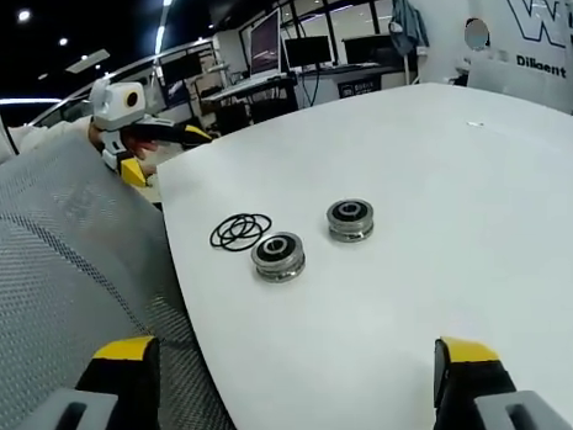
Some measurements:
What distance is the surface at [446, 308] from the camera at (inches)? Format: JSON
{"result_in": 5.5}
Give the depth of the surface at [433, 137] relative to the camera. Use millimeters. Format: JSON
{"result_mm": 382}
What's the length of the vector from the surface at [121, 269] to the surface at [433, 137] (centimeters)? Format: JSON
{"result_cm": 47.7}
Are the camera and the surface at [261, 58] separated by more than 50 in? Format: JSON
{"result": false}
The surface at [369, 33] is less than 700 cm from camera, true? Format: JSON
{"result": true}
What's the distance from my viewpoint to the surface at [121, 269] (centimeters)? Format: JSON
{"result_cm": 20.4}
